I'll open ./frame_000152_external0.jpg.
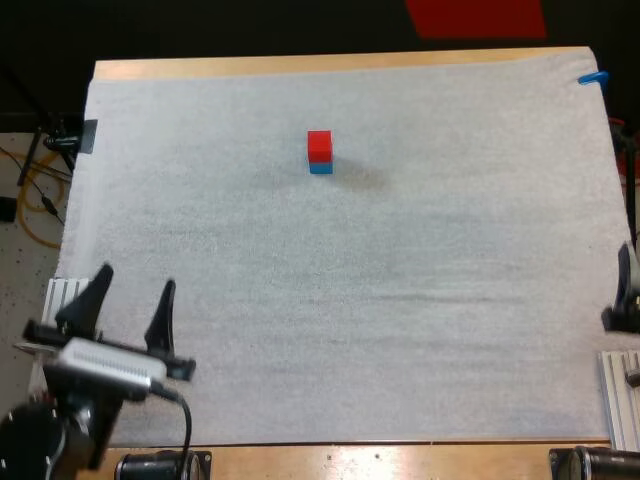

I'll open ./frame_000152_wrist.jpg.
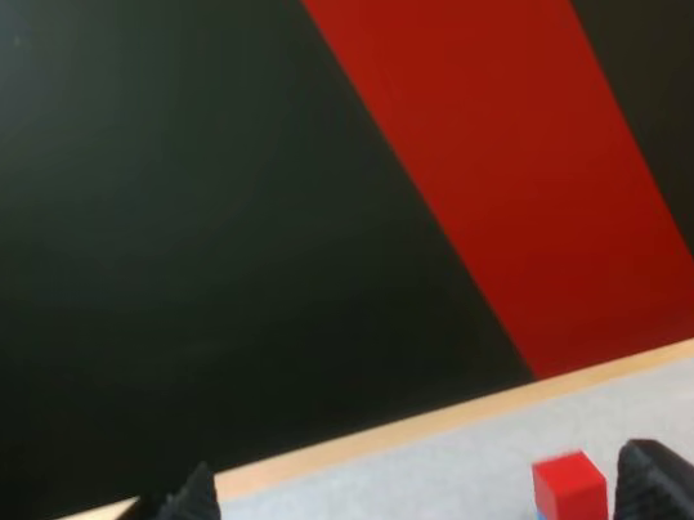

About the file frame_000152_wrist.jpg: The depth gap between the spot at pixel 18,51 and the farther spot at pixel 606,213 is 19.7 cm.
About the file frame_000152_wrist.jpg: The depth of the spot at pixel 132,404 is 108.5 cm.
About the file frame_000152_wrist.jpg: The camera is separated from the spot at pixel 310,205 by 102.2 cm.
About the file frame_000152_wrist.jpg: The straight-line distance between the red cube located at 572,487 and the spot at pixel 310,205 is 57.1 cm.
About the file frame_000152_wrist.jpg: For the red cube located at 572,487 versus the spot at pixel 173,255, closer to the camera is the red cube located at 572,487.
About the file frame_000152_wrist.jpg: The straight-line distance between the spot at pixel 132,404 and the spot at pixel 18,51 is 47.3 cm.
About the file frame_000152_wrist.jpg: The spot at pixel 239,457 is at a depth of 114.1 cm.
